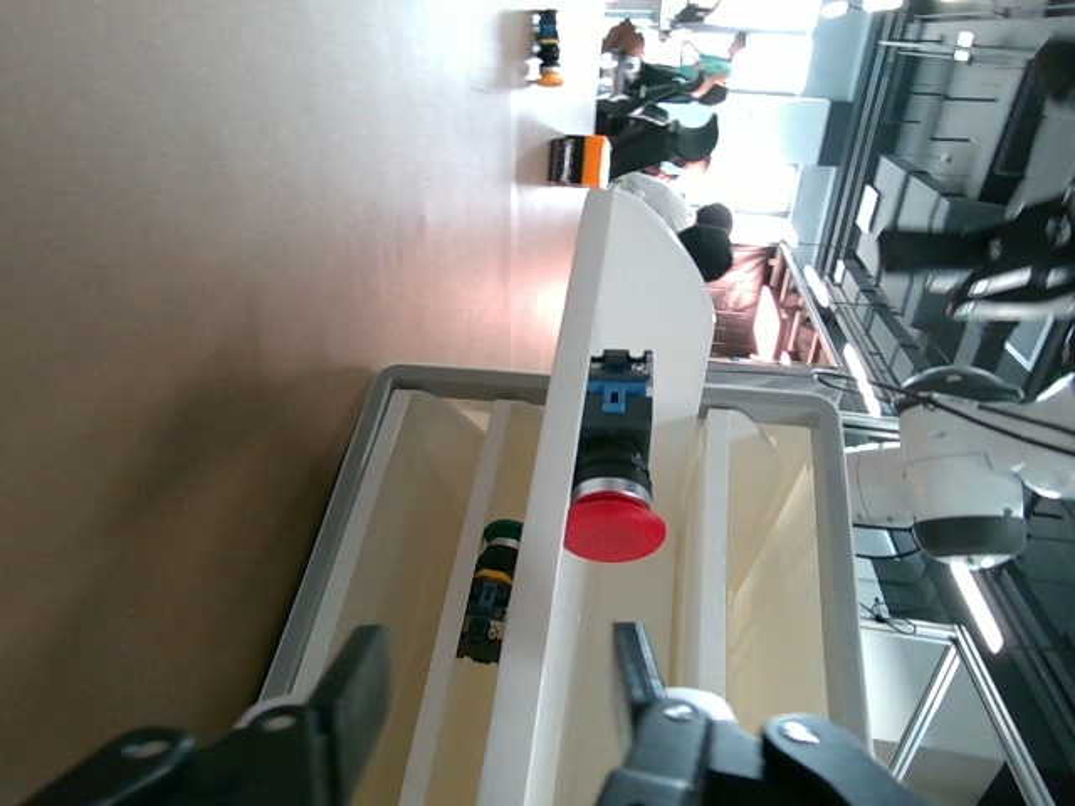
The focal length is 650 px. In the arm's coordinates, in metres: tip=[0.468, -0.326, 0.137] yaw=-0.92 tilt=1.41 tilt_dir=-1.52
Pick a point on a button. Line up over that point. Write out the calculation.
Button: pixel (615, 504)
Spot straight below the gripper: (501, 656)
Gap right in the image: about 0.056 m
Gap up in the image: about 0.000 m
Image right, in the arm's axes = (cos(yaw), sin(yaw)) = (cos(-0.92), sin(-0.92)) = (0.606, -0.796)
Image up, in the arm's axes = (-sin(yaw), cos(yaw)) = (0.796, 0.606)
Move = gap right * image right + gap up * image up = 0.056 * (0.606, -0.796) + 0.000 * (0.796, 0.606) = (0.034, -0.045) m
New position = tip + move = (0.468, -0.326) + (0.034, -0.045) = (0.502, -0.371) m
Distance to move = sqrt(0.034^2 + (-0.045)^2) = 0.056 m
Lined up to begin with (within 0.02 m)? 0.056 >= 0.02, so no
